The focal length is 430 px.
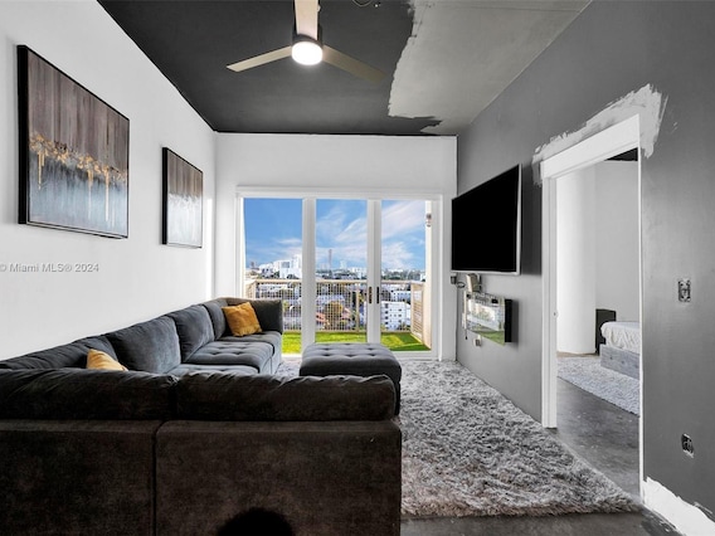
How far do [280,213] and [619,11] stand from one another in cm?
399

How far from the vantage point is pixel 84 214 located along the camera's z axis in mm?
2355

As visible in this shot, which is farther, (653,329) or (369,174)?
(369,174)

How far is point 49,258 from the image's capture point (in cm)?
213

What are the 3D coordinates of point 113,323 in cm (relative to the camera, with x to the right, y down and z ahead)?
(-160, 37, 279)

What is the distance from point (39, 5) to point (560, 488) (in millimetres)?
3608

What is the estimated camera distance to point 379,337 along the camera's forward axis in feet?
18.5

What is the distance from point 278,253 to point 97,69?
320cm

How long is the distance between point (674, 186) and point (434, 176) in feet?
11.8

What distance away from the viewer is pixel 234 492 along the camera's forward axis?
4.54ft

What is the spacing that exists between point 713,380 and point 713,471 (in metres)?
0.38

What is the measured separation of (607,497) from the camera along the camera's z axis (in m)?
2.29

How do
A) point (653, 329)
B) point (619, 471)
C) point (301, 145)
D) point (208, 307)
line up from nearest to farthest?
point (653, 329) → point (619, 471) → point (208, 307) → point (301, 145)

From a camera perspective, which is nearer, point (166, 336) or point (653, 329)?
point (653, 329)

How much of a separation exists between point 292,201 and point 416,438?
3492 mm

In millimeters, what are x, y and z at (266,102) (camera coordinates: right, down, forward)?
(-925, -1672, 4356)

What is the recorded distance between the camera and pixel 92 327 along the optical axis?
8.26 ft

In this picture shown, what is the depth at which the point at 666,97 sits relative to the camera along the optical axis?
2.14 m

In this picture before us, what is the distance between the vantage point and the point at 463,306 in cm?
507

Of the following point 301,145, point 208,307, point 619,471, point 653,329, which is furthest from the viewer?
point 301,145

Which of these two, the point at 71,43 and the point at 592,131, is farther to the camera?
the point at 592,131

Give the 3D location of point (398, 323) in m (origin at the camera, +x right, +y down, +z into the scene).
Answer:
(0.53, 0.73, 5.69)

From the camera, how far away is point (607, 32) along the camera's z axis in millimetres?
2613
